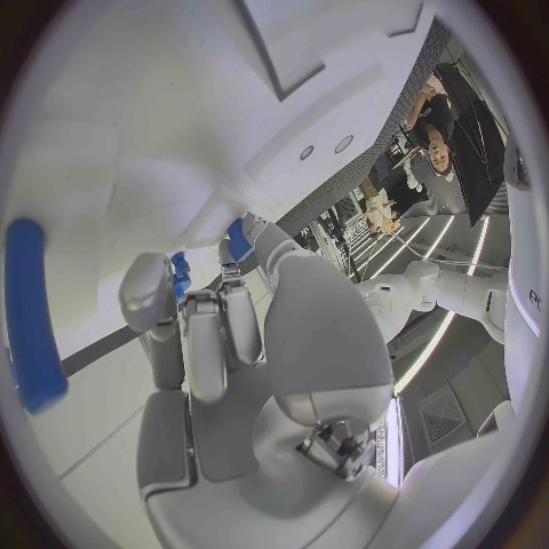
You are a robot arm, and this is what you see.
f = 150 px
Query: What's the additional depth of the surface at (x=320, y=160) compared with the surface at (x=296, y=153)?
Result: roughly 1.2 inches
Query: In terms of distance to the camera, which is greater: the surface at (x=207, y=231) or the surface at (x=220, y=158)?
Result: the surface at (x=207, y=231)
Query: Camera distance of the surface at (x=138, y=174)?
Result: roughly 1.7 inches
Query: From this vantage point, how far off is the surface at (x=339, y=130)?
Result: roughly 3.7 inches
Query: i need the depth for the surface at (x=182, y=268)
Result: roughly 5.0 inches
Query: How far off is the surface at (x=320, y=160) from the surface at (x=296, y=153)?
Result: roughly 1.8 inches
